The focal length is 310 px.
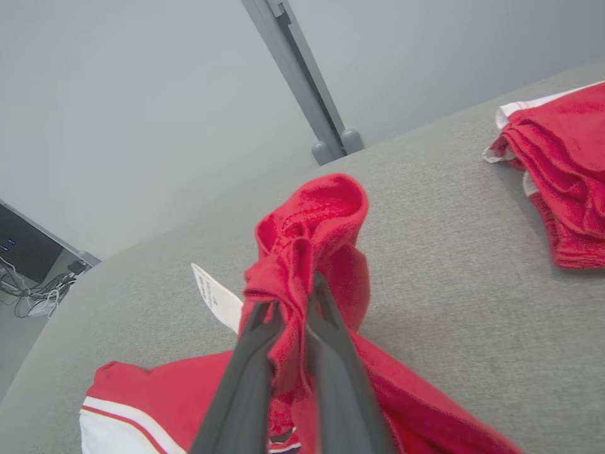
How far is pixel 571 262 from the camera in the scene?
17.4cm

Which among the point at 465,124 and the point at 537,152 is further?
the point at 465,124

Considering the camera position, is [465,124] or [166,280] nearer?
[465,124]

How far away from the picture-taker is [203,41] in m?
0.60

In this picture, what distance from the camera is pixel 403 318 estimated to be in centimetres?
21.5

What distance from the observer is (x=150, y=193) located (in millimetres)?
876

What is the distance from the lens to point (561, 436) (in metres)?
0.14

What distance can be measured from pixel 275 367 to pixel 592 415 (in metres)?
0.17

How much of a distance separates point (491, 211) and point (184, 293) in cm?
32.2

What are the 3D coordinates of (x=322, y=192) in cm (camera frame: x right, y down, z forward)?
(0.7, -1.2, 11.0)

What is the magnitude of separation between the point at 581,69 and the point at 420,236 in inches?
10.59

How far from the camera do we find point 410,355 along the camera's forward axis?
0.20 metres

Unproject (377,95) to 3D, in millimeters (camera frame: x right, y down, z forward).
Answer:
(148, -261, 648)

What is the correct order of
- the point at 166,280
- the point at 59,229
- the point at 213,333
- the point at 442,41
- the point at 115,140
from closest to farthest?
the point at 213,333
the point at 166,280
the point at 442,41
the point at 115,140
the point at 59,229

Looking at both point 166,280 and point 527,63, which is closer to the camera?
point 166,280

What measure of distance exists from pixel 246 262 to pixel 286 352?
27.8cm

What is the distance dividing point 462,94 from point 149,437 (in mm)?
729

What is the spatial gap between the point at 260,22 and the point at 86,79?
0.40 metres

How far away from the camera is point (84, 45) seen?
61.1 centimetres

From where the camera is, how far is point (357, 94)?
651 mm

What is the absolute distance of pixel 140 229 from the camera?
0.99 m

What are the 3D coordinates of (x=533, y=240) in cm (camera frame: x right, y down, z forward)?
(15.3, 0.9, 21.0)

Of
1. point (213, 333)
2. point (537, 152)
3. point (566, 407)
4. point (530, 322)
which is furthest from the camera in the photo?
point (213, 333)
